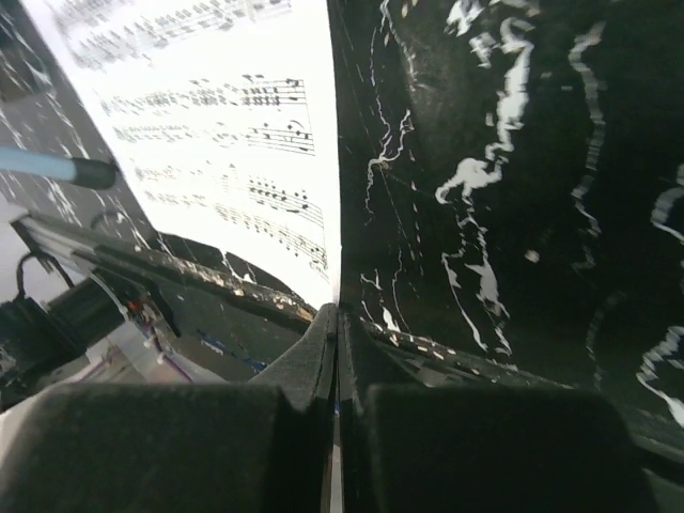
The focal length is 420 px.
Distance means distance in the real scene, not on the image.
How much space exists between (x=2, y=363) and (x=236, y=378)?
0.197 meters

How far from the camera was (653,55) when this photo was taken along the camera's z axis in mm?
80

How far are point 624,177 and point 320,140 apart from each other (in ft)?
0.301

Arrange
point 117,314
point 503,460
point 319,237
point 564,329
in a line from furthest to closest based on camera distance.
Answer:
point 117,314 > point 319,237 > point 564,329 > point 503,460

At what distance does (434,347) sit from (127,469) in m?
0.167

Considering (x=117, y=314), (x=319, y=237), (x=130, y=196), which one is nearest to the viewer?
(x=319, y=237)

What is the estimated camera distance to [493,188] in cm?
11.8

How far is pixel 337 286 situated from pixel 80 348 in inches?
13.29

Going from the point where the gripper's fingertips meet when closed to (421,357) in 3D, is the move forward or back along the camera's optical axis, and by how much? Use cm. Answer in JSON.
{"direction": "forward", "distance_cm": 5.1}

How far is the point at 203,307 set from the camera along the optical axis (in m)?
0.337

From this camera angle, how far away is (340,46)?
12.1cm

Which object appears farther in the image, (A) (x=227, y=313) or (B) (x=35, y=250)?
(B) (x=35, y=250)

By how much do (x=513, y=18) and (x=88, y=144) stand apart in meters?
0.284

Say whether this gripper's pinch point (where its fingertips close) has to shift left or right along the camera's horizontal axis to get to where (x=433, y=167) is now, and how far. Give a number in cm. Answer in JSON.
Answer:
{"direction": "right", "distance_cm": 2.9}

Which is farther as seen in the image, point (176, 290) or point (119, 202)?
point (176, 290)

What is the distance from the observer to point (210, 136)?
18.5cm

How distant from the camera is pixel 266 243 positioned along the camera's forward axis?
210 millimetres

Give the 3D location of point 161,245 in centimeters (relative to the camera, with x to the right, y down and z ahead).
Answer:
(-13.2, -1.1, 30.4)

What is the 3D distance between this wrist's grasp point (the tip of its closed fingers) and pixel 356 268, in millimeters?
34

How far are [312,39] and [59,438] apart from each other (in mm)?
124

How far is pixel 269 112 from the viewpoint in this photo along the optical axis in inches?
6.03

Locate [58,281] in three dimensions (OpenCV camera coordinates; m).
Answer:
(-0.472, 0.035, 0.688)

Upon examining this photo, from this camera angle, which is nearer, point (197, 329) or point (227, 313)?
point (227, 313)

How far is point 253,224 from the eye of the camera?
20.8 cm

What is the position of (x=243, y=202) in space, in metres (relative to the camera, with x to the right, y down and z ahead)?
(-0.048, -0.028, 0.201)

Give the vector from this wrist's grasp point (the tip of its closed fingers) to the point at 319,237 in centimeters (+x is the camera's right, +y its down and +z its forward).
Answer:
(-0.9, -3.0, 3.1)

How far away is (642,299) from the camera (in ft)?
0.360
